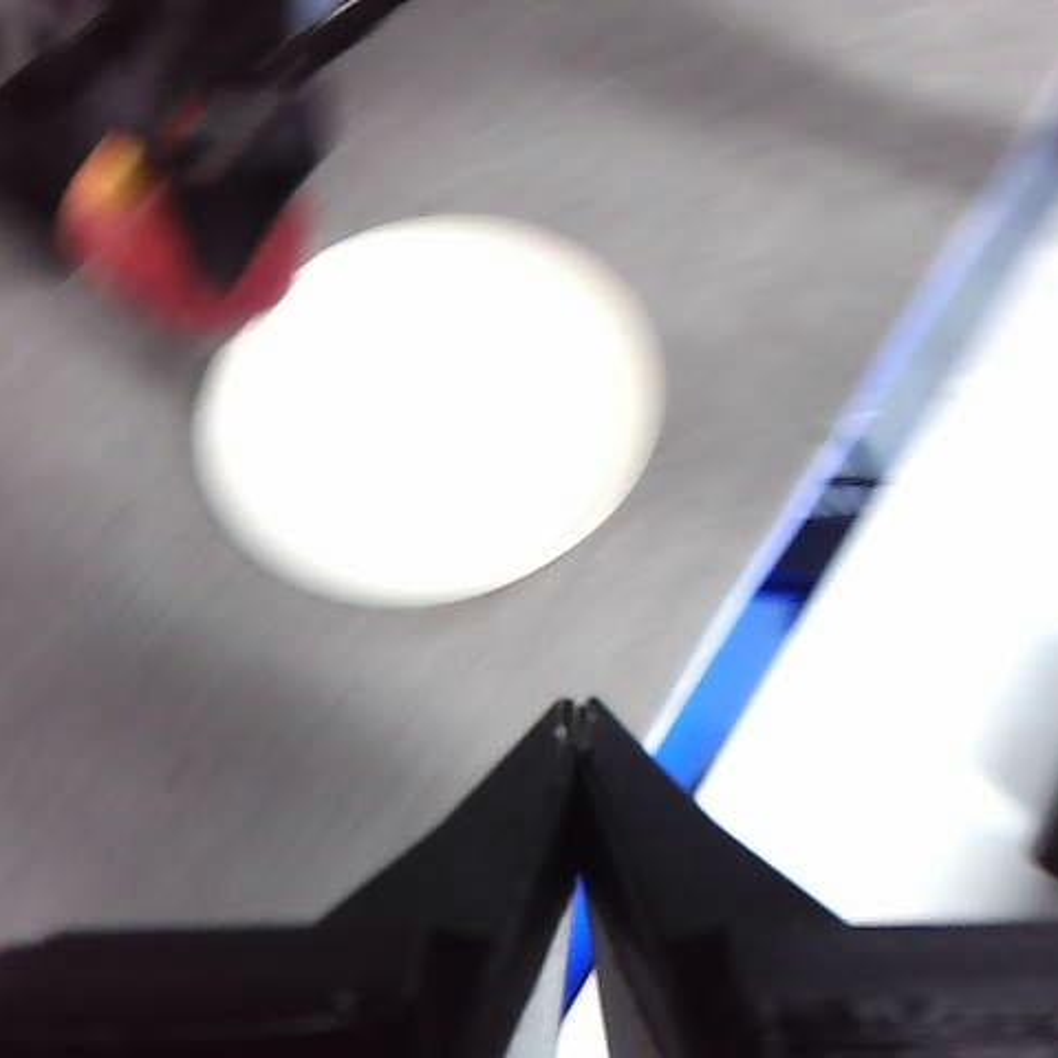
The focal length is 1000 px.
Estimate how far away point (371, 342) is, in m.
0.494
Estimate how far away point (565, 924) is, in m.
0.111
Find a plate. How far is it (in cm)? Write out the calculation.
Location: (433, 411)
Endpoints: (271, 572), (593, 258)
Apparent size = sqrt((593 - 271)^2 + (572 - 258)^2) = 450 px
Real size: about 23.1 cm
Depth = focal length * real size / apparent size = 1000 * 23.1 / 450 = 51.3 cm
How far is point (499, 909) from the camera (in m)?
0.080
